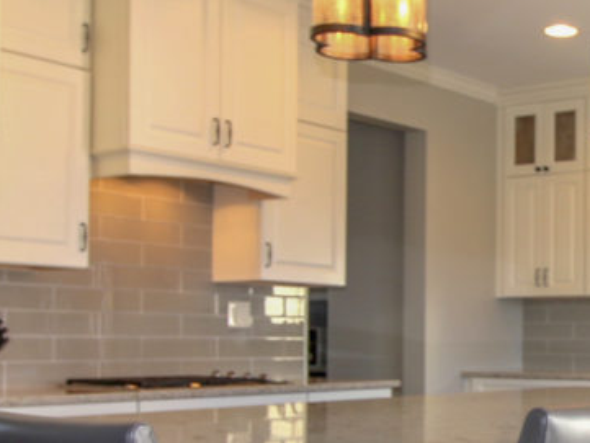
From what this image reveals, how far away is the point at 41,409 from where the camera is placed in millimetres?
3833

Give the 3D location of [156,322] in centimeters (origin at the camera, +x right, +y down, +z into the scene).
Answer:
(-55, 42, 478)

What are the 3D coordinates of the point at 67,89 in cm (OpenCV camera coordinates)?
(-78, -46, 433)

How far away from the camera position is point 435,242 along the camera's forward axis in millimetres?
6154

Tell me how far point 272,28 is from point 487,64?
1.64m

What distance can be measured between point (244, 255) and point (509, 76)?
7.12 feet

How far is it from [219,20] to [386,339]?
2265 mm

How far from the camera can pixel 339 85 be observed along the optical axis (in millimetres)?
5279

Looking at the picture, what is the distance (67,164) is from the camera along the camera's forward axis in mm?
4295

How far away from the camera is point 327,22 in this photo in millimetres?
2409

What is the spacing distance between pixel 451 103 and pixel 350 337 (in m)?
1.42

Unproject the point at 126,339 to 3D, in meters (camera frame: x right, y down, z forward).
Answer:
(-0.65, 0.47, 4.66)

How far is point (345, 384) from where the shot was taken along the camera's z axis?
4826 millimetres

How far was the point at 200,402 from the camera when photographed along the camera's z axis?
14.0ft

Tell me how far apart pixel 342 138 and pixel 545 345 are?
216 centimetres

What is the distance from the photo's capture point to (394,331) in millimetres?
6201

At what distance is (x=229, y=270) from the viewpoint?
4.98 meters
